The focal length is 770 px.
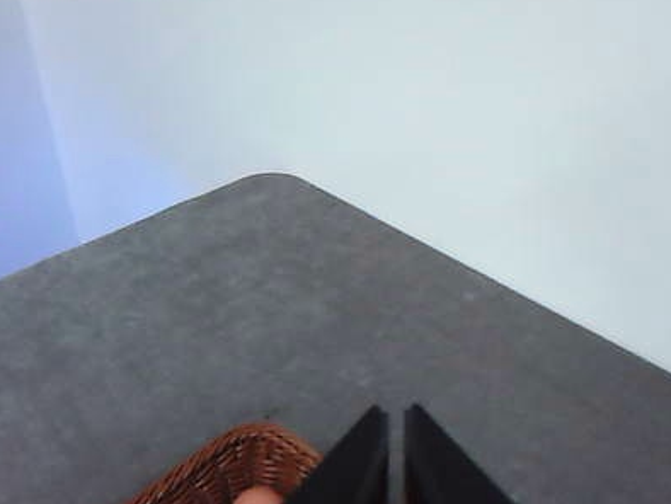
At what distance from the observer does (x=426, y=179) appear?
816 millimetres

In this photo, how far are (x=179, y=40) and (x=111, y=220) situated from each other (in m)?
0.474

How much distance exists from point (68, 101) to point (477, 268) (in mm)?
877

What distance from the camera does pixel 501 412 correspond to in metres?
0.642

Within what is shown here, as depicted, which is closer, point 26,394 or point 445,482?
point 445,482

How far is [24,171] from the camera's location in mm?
1268

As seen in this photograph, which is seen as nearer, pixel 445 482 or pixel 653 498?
pixel 445 482

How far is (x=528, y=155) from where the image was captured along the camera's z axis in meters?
0.703

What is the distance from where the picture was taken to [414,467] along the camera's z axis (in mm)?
97

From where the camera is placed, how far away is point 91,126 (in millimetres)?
1340

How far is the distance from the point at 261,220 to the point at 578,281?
1.228ft

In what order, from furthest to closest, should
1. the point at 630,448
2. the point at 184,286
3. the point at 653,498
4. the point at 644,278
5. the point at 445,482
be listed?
1. the point at 184,286
2. the point at 644,278
3. the point at 630,448
4. the point at 653,498
5. the point at 445,482

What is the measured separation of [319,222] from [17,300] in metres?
0.325

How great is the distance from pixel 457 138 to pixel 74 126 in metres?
0.870

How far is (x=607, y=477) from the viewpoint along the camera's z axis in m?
0.581

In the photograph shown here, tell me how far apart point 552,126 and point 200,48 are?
20.92 inches

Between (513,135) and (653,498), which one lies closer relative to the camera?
(653,498)

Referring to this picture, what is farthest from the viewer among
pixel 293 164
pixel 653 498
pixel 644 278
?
pixel 293 164

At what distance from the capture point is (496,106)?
2.330 ft

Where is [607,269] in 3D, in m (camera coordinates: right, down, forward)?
(0.248, 0.016, 0.686)

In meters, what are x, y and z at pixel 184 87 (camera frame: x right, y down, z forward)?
(-0.207, -0.228, 1.079)

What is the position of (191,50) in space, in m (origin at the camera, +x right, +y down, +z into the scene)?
(-0.190, -0.268, 1.034)

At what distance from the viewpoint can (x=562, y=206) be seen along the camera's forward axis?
69.7 centimetres
